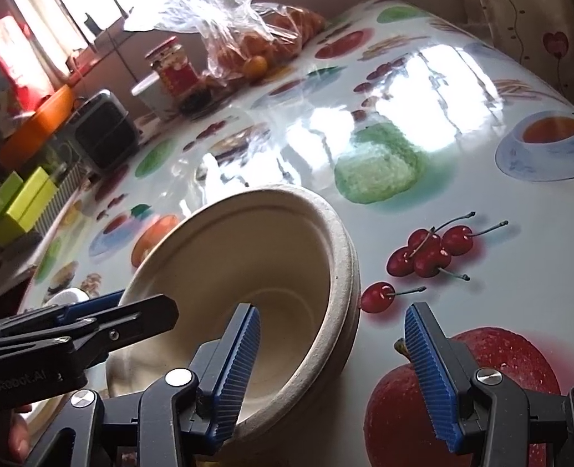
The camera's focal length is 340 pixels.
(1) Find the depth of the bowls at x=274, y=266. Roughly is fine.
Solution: 18 cm
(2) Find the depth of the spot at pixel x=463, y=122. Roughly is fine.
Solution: 21 cm
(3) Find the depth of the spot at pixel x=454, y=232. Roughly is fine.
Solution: 17 cm
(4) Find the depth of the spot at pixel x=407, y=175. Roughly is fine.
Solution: 21 cm
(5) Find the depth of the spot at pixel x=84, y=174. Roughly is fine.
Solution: 75 cm
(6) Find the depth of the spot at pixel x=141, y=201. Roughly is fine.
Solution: 41 cm
